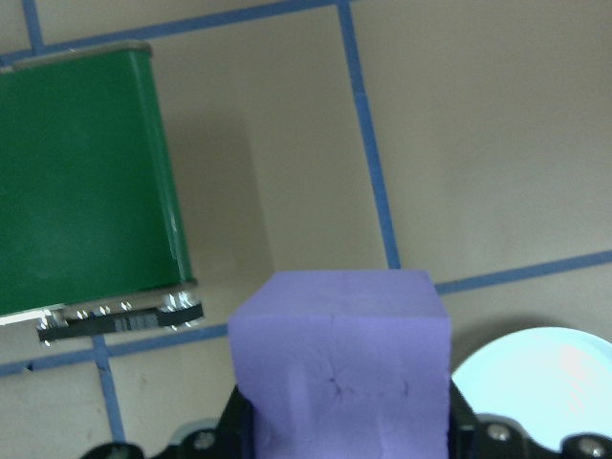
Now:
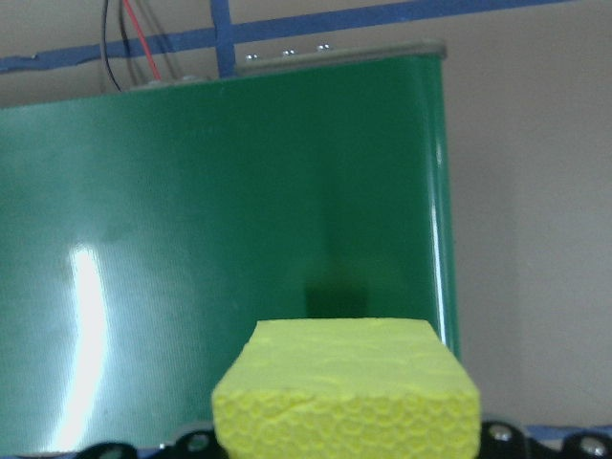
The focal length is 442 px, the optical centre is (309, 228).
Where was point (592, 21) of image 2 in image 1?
[290, 21]
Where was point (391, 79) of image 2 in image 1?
[108, 61]
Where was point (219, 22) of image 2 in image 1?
[32, 40]
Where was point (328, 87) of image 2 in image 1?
[68, 69]
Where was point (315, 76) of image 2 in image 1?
[59, 62]
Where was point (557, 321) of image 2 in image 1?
[298, 234]
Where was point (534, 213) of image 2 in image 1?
[270, 157]
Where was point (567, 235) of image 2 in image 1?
[296, 171]
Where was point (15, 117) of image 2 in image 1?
out of view
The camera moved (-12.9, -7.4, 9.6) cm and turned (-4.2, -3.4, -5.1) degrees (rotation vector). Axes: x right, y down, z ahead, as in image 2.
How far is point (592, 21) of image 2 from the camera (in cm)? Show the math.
In image 1: (290, 21)
Lens distortion: small
With the camera's turn undone = (290, 21) rotated by (4.2, 3.4, 5.1) degrees = (337, -20)
Parallax in x = 337 - 592 = -255 px
Pixels from centre = 337 - 309 = 28 px
Depth = (focal length · move right - pixels from centre · move ahead) / parallax = (442 · (-12.9) - 28 · 9.6) / (-255) = (-5701.8 - 268.8) / (-255) = -5970.6 / (-255) = 23.4 cm
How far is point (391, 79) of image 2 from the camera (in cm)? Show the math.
In image 1: (108, 61)
Lens distortion: small
With the camera's turn undone = (108, 61) rotated by (4.2, 3.4, 5.1) degrees = (150, 11)
Parallax in x = 150 - 391 = -241 px
Pixels from centre = 150 - 309 = -159 px
Depth = (focal length · move right - pixels from centre · move ahead) / parallax = (442 · (-12.9) - (-159) · 9.6) / (-241) = (-5701.8 - (-1526.4)) / (-241) = -4175.4 / (-241) = 17.3 cm
